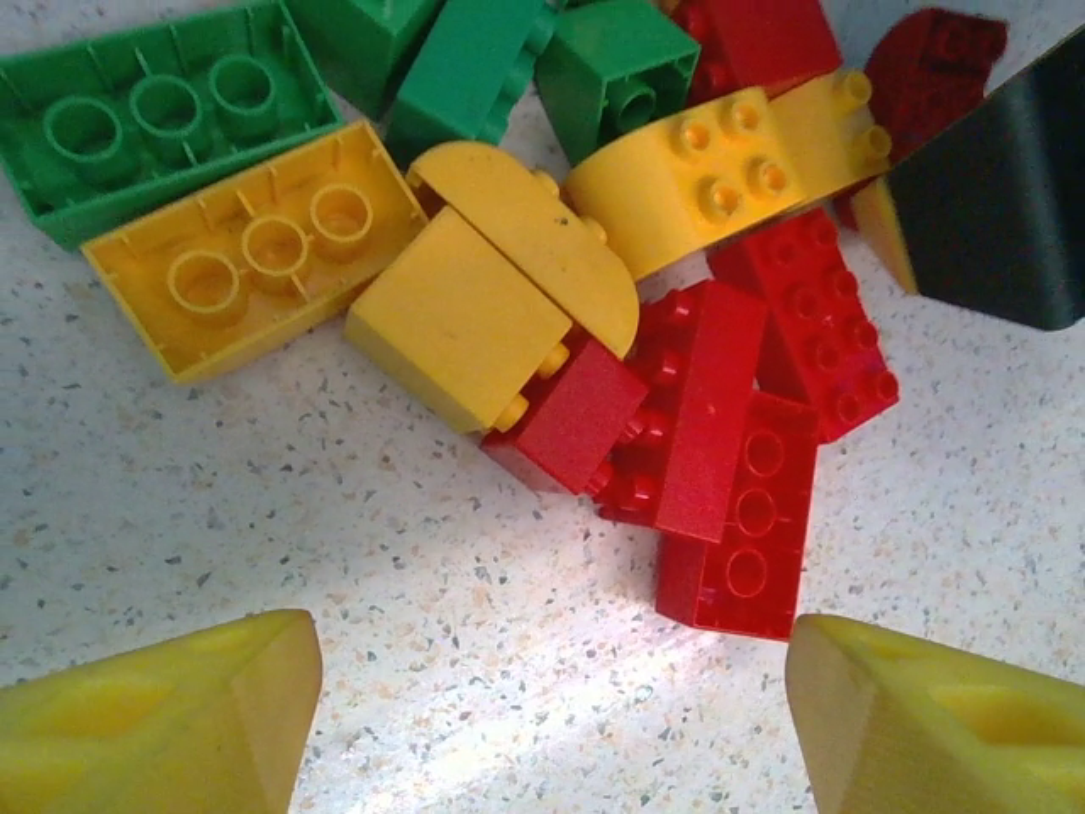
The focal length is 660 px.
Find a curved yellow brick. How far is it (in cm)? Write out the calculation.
Position in the image: (514, 207)
Opposite edges: (430, 149), (637, 308)
Span in pixels = √((637 − 430)² + (308 − 149)²) = 261 px
True span ≈ 5.8 cm
Distance = focal length × true span ÷ span in pixels = 660 × 5.8 ÷ 261 = 14.7 cm
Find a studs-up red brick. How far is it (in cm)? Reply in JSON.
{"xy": [773, 46], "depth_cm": 17.7}
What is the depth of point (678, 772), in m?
0.184
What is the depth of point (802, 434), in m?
0.182
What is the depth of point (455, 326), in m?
0.141
